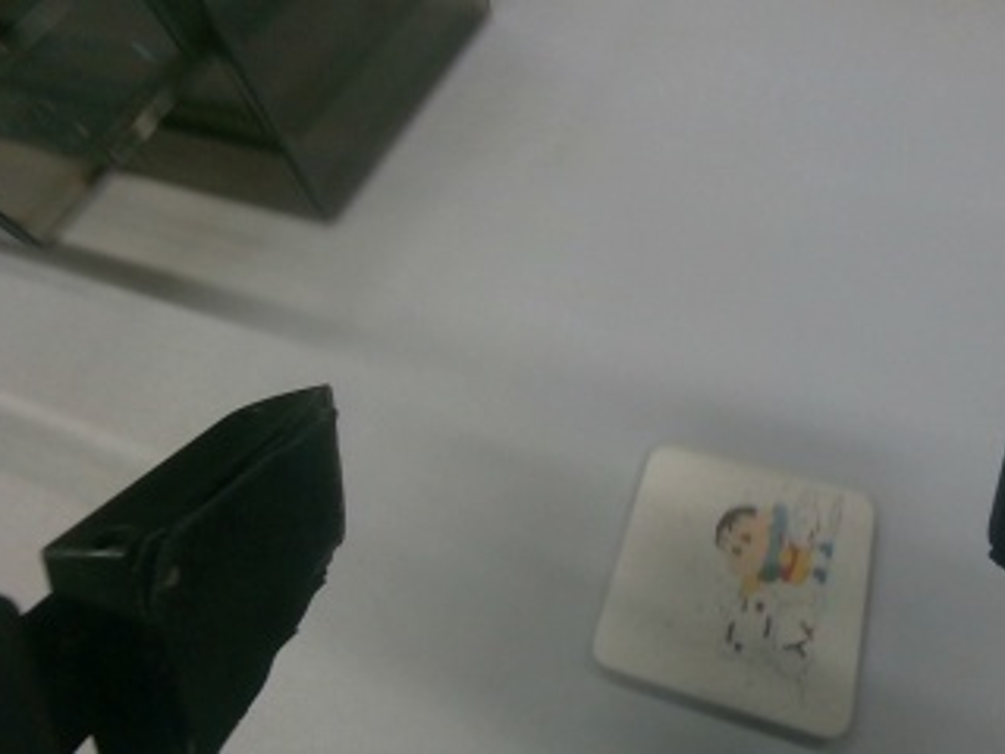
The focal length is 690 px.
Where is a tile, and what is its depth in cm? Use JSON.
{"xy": [736, 585], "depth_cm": 16.3}
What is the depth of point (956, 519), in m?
0.171
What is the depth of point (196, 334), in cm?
22.3
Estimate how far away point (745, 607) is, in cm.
16.0
